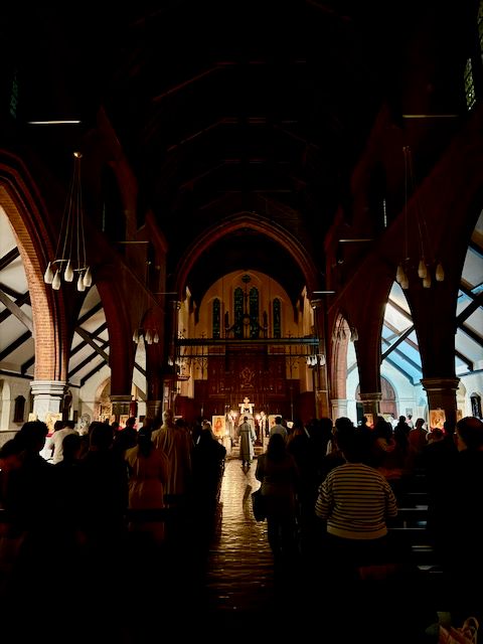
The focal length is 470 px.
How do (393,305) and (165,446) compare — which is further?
(393,305)

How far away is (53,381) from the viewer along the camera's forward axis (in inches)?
381

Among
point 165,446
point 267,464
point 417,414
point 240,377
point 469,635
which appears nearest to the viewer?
point 469,635

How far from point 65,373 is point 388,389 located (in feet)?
56.4

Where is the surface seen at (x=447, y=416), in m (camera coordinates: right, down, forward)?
(4.31, 1.97, 9.91)

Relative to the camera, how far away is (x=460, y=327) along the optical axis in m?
14.7

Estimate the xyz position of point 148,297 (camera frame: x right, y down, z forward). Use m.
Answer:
(-3.43, -0.91, 17.47)

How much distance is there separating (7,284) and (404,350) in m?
15.5

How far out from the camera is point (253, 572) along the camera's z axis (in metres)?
5.33

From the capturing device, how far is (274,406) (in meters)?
28.4

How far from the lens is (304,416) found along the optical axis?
86.9ft

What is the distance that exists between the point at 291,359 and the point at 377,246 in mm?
16406

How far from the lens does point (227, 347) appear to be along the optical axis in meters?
27.8

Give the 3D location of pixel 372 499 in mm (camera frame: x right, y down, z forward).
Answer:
(835, 1129, 3010)

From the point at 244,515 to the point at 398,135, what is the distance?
945cm

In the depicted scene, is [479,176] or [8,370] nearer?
[479,176]

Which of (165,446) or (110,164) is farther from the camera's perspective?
(110,164)

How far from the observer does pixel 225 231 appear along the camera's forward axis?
22.0 meters

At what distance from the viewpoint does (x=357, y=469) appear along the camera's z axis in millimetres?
3059

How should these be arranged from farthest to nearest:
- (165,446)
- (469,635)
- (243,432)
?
(243,432) → (165,446) → (469,635)

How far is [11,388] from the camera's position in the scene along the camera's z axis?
16.1m

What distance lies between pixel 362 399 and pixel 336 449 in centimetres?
972

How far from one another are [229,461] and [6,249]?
12.1 meters
